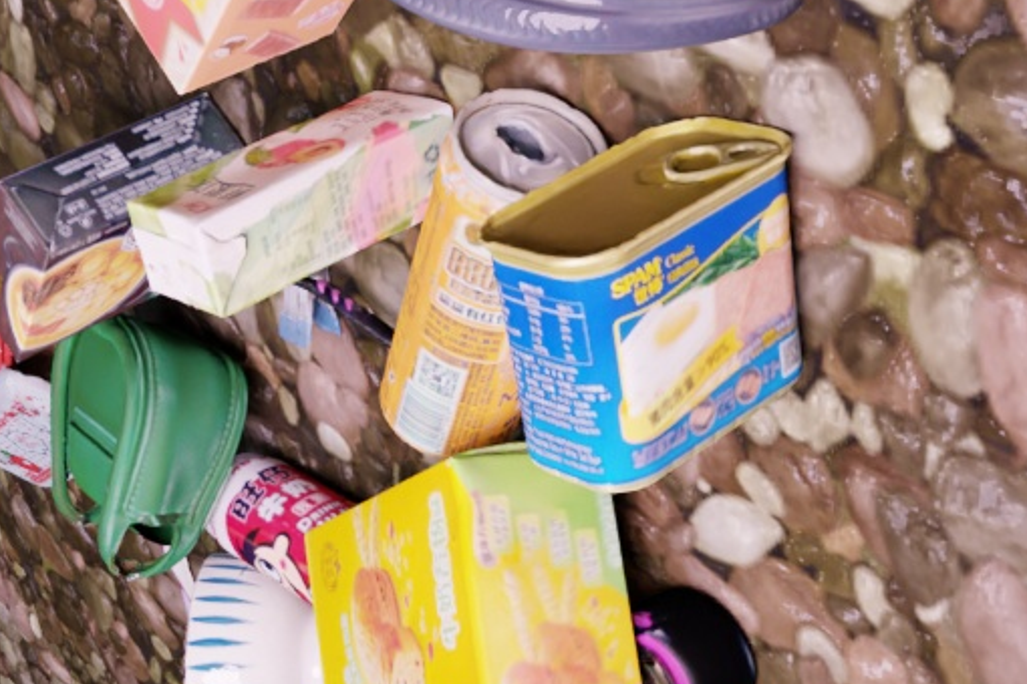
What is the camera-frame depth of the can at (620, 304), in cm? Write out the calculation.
Opposite edges: (639, 132), (639, 488)
True size across the line of sight ≈ 11.3 cm
Size in pixels = 488 − 132 = 356 px
Focal length ≈ 1850 px
Distance = focal length × true size ÷ size in pixels = 1850 × 11.3 ÷ 356 = 58.7 cm
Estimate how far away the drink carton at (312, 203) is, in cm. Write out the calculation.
Opposite edges: (144, 276), (454, 121)
True size across the line of sight ≈ 13.2 cm
Size in pixels = √((454 − 144)² + (276 − 121)²) = 347 px
Distance = focal length × true size ÷ size in pixels = 1850 × 13.2 ÷ 347 = 70.4 cm
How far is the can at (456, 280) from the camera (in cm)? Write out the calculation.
Opposite edges: (542, 93), (425, 458)
True size across the line of sight ≈ 14.3 cm
Size in pixels = √((542 − 425)² + (458 − 93)²) = 383 px
Distance = focal length × true size ÷ size in pixels = 1850 × 14.3 ÷ 383 = 69.1 cm
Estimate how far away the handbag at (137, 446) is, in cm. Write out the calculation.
Opposite edges: (129, 316), (129, 577)
True size across the line of sight ≈ 13.2 cm
Size in pixels = 577 − 316 = 261 px
Distance = focal length × true size ÷ size in pixels = 1850 × 13.2 ÷ 261 = 93.6 cm
